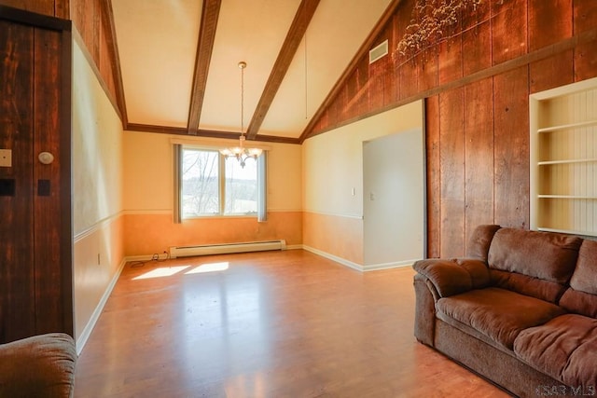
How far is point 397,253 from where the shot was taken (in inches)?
205

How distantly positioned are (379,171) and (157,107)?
13.1ft

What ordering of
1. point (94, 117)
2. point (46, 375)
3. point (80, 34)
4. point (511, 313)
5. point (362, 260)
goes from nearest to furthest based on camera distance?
point (46, 375), point (511, 313), point (80, 34), point (94, 117), point (362, 260)

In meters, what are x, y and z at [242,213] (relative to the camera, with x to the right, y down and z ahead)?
(-1.20, 0.32, 6.35)

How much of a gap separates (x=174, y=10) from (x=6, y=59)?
6.70ft

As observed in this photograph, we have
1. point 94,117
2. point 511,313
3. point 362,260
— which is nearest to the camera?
point 511,313

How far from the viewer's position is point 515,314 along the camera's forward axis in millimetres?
1894

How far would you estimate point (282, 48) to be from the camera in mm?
4258

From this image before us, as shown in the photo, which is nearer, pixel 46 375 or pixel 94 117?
pixel 46 375

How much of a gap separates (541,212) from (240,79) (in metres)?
4.31

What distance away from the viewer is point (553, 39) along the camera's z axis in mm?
2475

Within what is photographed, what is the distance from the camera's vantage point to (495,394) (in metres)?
1.86

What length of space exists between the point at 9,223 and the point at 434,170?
4.03 m

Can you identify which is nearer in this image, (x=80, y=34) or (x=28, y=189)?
(x=28, y=189)

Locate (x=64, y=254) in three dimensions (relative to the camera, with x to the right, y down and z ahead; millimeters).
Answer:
(-1698, 407, 2137)

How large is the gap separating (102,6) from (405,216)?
5.17m

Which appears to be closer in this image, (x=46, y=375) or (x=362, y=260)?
(x=46, y=375)

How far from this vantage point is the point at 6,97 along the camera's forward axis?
201cm

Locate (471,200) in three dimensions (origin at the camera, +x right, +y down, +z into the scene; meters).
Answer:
(1.87, 0.02, 3.18)

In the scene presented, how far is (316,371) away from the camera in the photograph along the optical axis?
210 centimetres

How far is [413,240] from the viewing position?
17.6ft

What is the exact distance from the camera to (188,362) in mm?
2234

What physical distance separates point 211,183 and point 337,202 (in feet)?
8.62
